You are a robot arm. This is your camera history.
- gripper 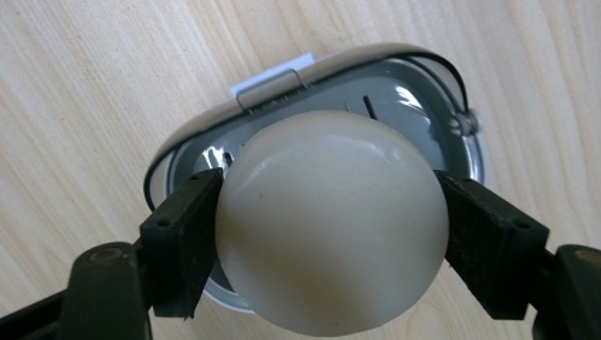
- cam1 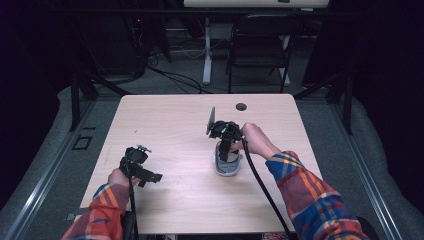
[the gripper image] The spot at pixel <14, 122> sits sixteen centimetres from the camera.
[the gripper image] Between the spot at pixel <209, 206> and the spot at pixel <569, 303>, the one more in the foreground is the spot at pixel <569, 303>.
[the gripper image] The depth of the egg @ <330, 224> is eight centimetres.
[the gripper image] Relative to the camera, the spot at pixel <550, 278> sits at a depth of six centimetres.
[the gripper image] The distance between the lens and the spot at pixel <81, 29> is fifteen centimetres.
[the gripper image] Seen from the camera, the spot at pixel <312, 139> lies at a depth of seven centimetres.
